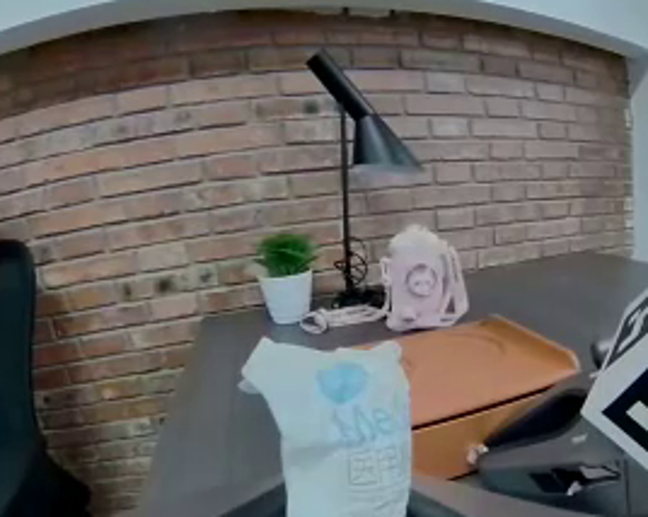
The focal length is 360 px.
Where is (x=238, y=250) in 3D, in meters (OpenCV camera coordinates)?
(-0.201, -0.021, 0.848)

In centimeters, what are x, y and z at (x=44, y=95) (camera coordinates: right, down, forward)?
(-64.4, -38.5, 71.0)

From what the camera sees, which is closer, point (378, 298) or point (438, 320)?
point (438, 320)

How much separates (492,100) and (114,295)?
110.1cm

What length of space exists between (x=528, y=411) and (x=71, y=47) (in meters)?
1.067

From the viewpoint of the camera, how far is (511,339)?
14.18 inches

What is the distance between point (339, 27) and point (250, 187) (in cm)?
44.9

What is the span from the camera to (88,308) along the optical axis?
0.794 m

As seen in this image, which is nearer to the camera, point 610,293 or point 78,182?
point 610,293

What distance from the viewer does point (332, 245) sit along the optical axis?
0.891 m

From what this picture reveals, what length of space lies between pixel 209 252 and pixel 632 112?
58.60 inches

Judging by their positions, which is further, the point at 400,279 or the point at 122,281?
the point at 122,281

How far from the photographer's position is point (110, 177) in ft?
2.526

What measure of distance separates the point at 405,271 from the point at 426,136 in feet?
1.480

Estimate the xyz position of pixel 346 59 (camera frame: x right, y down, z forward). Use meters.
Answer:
(0.050, -0.487, 0.838)

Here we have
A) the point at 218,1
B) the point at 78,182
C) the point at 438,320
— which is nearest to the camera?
the point at 438,320

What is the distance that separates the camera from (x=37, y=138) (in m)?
0.721

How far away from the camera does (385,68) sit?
859mm

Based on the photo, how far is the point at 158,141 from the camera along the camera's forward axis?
78.2 centimetres

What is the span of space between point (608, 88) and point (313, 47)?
1.019 metres

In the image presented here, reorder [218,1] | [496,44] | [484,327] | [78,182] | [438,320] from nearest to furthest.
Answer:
[484,327]
[438,320]
[218,1]
[78,182]
[496,44]

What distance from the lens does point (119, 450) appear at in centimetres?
84.6

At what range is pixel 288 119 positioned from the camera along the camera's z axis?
832mm
